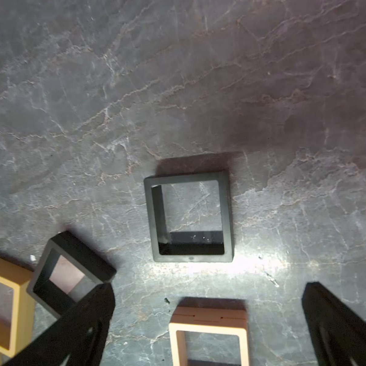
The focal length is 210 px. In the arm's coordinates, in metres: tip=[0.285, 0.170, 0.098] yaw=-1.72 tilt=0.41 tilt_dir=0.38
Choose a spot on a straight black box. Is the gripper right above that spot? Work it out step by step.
Straight black box: at (189, 215)
Going straight down, the gripper lands at: (226, 231)
Error right in the picture ≈ -0.036 m
Error up in the picture ≈ 0.009 m
Picture right, in the arm's axes = (cos(yaw), sin(yaw)) = (cos(-1.72), sin(-1.72)) = (-0.149, -0.989)
Picture up, in the arm's axes = (-sin(yaw), cos(yaw)) = (0.989, -0.149)
Move = error right * picture right + error up * picture up = -0.036 * (-0.149, -0.989) + 0.009 * (0.989, -0.149) = (0.014, 0.034) m
Goal = tip + move = (0.285, 0.170) + (0.014, 0.034) = (0.299, 0.204) m
Length of the move = sqrt(0.014^2 + 0.034^2) = 0.037 m
Lined up (within 0.02 m)? 0.037 >= 0.02, so no
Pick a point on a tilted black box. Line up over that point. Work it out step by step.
Tilted black box: at (70, 275)
Going straight down, the gripper lands at: (226, 231)
Error right in the picture ≈ -0.173 m
Error up in the picture ≈ -0.063 m
Picture right, in the arm's axes = (cos(yaw), sin(yaw)) = (cos(-1.72), sin(-1.72)) = (-0.149, -0.989)
Picture up, in the arm's axes = (-sin(yaw), cos(yaw)) = (0.989, -0.149)
Move = error right * picture right + error up * picture up = -0.173 * (-0.149, -0.989) + (-0.063) * (0.989, -0.149) = (-0.037, 0.180) m
Goal = tip + move = (0.285, 0.170) + (-0.037, 0.180) = (0.248, 0.350) m
Length of the move = sqrt((-0.037)^2 + 0.180^2) = 0.184 m
Lined up before the move (within 0.02 m)? 0.184 >= 0.02, so no
